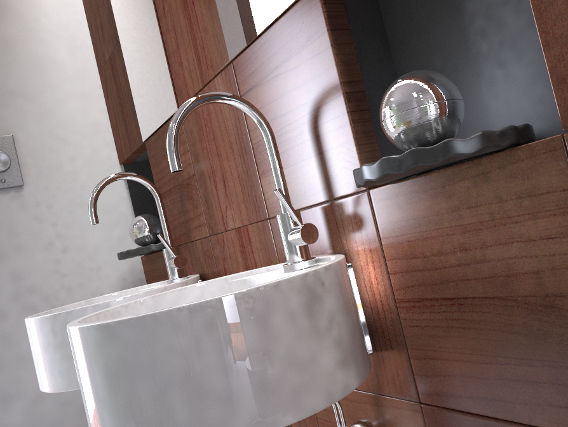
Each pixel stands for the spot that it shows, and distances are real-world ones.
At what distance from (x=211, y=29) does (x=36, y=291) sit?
1.05 metres

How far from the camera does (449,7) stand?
78 cm

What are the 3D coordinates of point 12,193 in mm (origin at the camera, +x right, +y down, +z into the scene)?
(-834, -63, 1755)

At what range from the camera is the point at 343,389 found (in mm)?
714

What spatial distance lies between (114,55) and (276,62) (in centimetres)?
96

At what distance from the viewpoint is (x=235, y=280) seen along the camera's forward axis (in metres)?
1.05

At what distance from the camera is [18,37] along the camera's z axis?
183 centimetres

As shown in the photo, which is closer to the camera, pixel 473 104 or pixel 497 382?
pixel 497 382

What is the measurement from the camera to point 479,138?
0.59 m

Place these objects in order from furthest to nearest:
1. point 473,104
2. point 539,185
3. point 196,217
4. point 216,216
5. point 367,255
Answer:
point 196,217
point 216,216
point 367,255
point 473,104
point 539,185

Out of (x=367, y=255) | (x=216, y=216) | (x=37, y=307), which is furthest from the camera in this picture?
(x=37, y=307)

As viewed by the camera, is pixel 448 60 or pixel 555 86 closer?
pixel 555 86

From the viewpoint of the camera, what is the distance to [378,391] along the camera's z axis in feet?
2.93

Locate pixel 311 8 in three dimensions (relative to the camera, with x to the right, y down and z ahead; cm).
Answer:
(4, -31, 86)

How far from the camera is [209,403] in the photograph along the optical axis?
25.5 inches

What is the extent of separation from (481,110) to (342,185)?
0.77 ft

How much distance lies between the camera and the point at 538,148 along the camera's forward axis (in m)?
0.58

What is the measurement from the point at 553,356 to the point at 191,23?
3.21 ft

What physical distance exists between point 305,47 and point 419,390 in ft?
1.80

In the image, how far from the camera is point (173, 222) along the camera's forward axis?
1.57 m

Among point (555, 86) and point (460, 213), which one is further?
point (460, 213)

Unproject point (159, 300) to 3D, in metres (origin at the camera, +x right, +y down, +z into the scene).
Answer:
(-0.22, 0.15, 1.01)

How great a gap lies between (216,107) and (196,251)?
423mm
